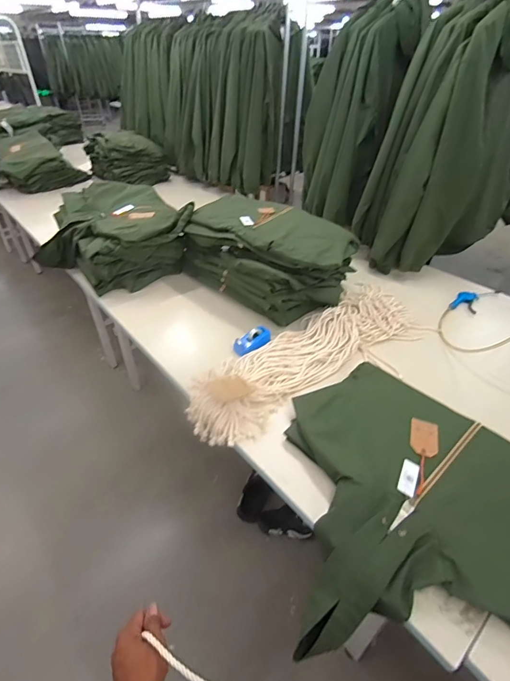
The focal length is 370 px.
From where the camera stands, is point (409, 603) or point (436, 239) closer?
point (409, 603)

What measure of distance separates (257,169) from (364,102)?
781mm

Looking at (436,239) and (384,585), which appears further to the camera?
(436,239)

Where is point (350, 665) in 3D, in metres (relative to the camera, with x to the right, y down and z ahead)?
(0.298, 1.013, 1.160)

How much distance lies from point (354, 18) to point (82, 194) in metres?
1.266

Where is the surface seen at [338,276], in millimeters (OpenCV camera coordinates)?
(299, -227, 1328)

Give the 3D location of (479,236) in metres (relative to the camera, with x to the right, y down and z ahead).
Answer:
(0.943, -0.438, 1.568)

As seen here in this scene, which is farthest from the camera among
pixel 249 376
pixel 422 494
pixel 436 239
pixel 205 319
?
pixel 436 239

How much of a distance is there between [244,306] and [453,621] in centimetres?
97.3

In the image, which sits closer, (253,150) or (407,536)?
(407,536)

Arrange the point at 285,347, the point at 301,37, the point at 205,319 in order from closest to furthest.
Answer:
the point at 285,347
the point at 205,319
the point at 301,37

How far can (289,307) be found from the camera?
1.176 meters

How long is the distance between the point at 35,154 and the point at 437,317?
8.126 feet

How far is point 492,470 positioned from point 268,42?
6.778 ft

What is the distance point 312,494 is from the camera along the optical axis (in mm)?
792

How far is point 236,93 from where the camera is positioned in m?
1.942

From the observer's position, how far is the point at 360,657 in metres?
1.165

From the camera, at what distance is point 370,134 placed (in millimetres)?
1552

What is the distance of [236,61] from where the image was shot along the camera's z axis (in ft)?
6.234

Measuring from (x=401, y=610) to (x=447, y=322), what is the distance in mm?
922

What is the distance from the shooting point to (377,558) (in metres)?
0.674

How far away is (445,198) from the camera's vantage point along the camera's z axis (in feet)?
4.430

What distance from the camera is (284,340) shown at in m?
1.145
